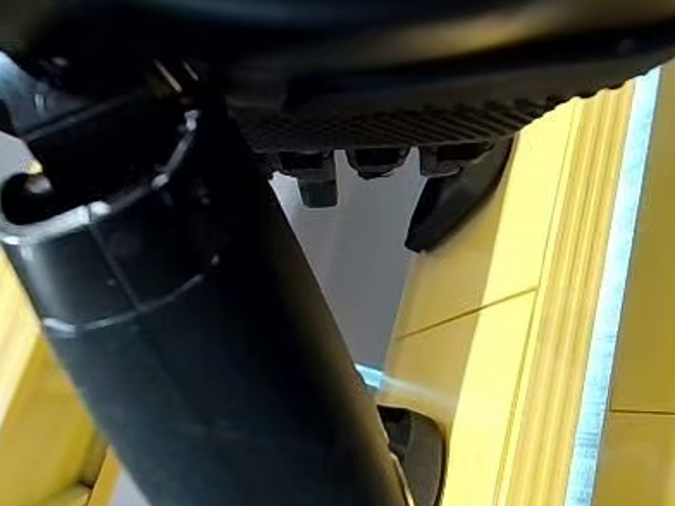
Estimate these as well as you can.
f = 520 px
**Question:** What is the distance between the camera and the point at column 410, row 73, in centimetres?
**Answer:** 6.0 centimetres.

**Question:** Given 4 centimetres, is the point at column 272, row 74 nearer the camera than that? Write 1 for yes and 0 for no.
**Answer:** 0

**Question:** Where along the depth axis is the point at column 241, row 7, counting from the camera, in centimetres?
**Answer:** Roughly 5.1 centimetres from the viewpoint.

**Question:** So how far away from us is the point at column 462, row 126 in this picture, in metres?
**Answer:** 0.076 metres or so.

